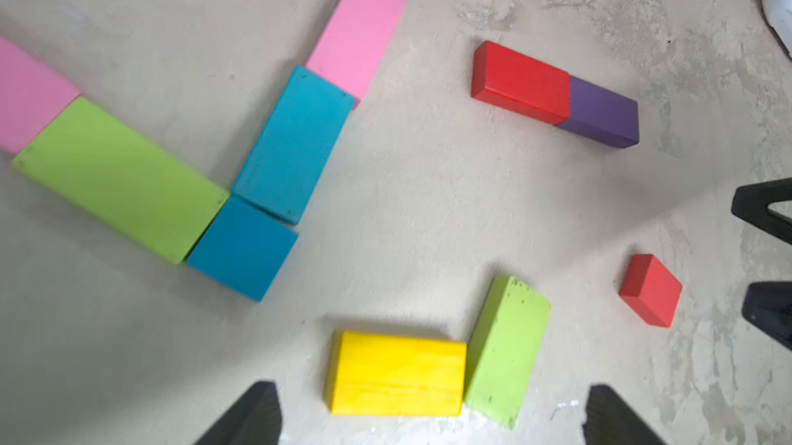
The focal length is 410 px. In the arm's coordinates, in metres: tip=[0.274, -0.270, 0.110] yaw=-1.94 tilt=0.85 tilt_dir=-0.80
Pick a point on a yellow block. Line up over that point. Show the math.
Yellow block: at (396, 373)
Spot straight below the gripper: (352, 361)
Offset right in the image: about 0.019 m
Offset up in the image: about -0.005 m
Image right, in the arm's axes = (cos(yaw), sin(yaw)) = (cos(-1.94), sin(-1.94)) = (-0.361, -0.933)
Image up, in the arm's axes = (-sin(yaw), cos(yaw)) = (0.933, -0.361)
Move = offset right * image right + offset up * image up = 0.019 * (-0.361, -0.933) + (-0.005) * (0.933, -0.361) = (-0.012, -0.016) m
Target = tip + move = (0.274, -0.270) + (-0.012, -0.016) = (0.262, -0.286) m
Length of the move = sqrt((-0.012)^2 + (-0.016)^2) = 0.02000 m
Lined up already (within 0.02 m)? 0.02000 >= 0.02, so no
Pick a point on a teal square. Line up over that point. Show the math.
Teal square: at (243, 250)
Spot straight below the gripper: (352, 361)
Offset right in the image: about -0.044 m
Offset up in the image: about 0.040 m
Image right, in the arm's axes = (cos(yaw), sin(yaw)) = (cos(-1.94), sin(-1.94)) = (-0.361, -0.933)
Image up, in the arm's axes = (-sin(yaw), cos(yaw)) = (0.933, -0.361)
Move = offset right * image right + offset up * image up = -0.044 * (-0.361, -0.933) + 0.040 * (0.933, -0.361) = (0.053, 0.027) m
Target = tip + move = (0.274, -0.270) + (0.053, 0.027) = (0.327, -0.243) m
Length of the move = sqrt(0.053^2 + 0.027^2) = 0.059 m
Lined up already (within 0.02 m)? 0.059 >= 0.02, so no
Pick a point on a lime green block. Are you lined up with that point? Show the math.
Lime green block: at (122, 178)
Spot straight below the gripper: (352, 361)
Offset right in the image: about -0.086 m
Offset up in the image: about 0.061 m
Image right, in the arm's axes = (cos(yaw), sin(yaw)) = (cos(-1.94), sin(-1.94)) = (-0.361, -0.933)
Image up, in the arm's axes = (-sin(yaw), cos(yaw)) = (0.933, -0.361)
Move = offset right * image right + offset up * image up = -0.086 * (-0.361, -0.933) + 0.061 * (0.933, -0.361) = (0.088, 0.058) m
Target = tip + move = (0.274, -0.270) + (0.088, 0.058) = (0.362, -0.212) m
Length of the move = sqrt(0.088^2 + 0.058^2) = 0.105 m
Lined up (within 0.02 m)? 0.105 >= 0.02, so no
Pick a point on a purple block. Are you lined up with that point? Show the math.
Purple block: at (600, 113)
Spot straight below the gripper: (352, 361)
Offset right in the image: about 0.151 m
Offset up in the image: about 0.129 m
Image right, in the arm's axes = (cos(yaw), sin(yaw)) = (cos(-1.94), sin(-1.94)) = (-0.361, -0.933)
Image up, in the arm's axes = (-sin(yaw), cos(yaw)) = (0.933, -0.361)
Move = offset right * image right + offset up * image up = 0.151 * (-0.361, -0.933) + 0.129 * (0.933, -0.361) = (0.066, -0.187) m
Target = tip + move = (0.274, -0.270) + (0.066, -0.187) = (0.340, -0.457) m
Length of the move = sqrt(0.066^2 + (-0.187)^2) = 0.198 m
Lined up (within 0.02 m)? 0.198 >= 0.02, so no
